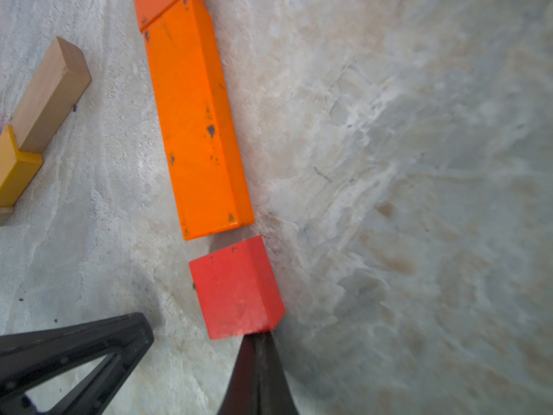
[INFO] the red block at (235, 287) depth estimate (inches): 3.4
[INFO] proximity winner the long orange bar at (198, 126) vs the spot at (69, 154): long orange bar at (198, 126)
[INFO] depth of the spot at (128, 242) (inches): 5.0
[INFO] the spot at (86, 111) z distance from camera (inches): 5.5
